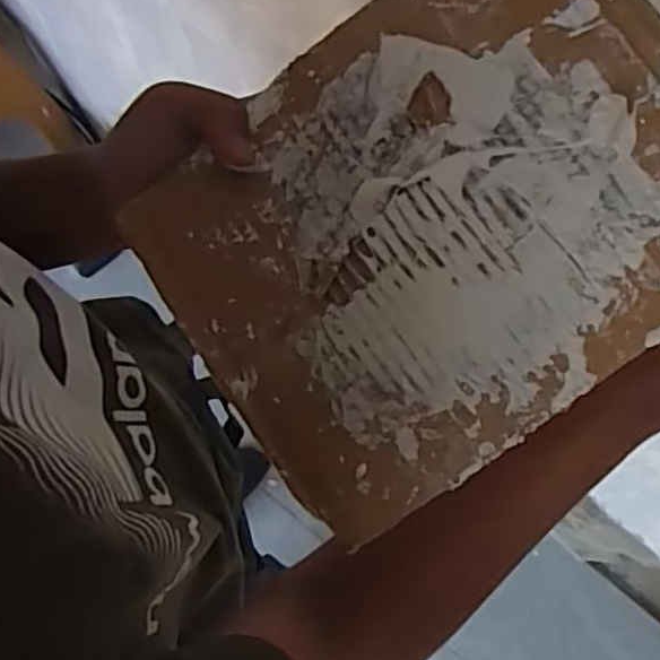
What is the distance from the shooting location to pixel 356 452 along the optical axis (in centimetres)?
33.0

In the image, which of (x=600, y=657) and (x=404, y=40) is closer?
(x=404, y=40)

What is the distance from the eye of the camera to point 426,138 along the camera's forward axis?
323mm

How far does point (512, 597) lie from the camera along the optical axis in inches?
56.75

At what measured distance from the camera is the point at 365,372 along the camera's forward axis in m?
0.328

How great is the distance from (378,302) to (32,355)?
0.504 ft

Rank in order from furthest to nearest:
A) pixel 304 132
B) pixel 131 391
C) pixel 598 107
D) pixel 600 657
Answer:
pixel 600 657 > pixel 131 391 > pixel 304 132 > pixel 598 107

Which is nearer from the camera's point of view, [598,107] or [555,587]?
[598,107]

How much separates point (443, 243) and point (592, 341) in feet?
0.245

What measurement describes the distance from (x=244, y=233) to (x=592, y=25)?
17.5cm

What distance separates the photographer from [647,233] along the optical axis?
30.8 cm

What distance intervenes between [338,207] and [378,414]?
91mm

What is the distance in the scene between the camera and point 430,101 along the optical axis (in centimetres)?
32.4

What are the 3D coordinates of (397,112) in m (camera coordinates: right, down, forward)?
(0.029, -0.093, 0.327)

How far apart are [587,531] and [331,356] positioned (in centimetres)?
107.8

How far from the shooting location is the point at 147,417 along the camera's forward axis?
0.436 m

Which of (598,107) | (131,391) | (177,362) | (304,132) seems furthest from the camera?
(177,362)

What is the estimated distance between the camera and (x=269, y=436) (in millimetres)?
341

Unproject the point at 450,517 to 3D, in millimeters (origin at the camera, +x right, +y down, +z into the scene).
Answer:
(64, 99, 398)

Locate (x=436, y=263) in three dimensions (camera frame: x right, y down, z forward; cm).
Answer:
(4.6, -2.8, 32.2)

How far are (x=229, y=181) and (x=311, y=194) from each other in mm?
40

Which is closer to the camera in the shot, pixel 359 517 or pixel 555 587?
pixel 359 517

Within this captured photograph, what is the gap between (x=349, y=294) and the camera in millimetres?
330
